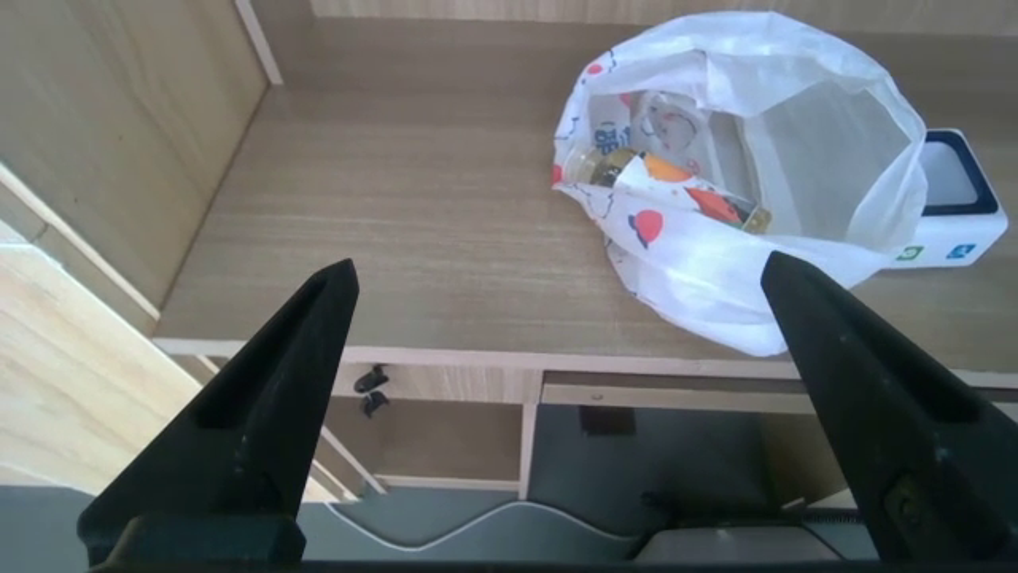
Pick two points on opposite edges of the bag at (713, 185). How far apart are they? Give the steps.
Actual span ≈ 25.9 cm
Opposite edges: (613, 266), (872, 59)
Apparent span = √((872 − 613)² + (266 − 59)²) = 332 px
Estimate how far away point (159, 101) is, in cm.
41.6
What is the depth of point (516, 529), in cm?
100.0
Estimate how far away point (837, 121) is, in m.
0.437
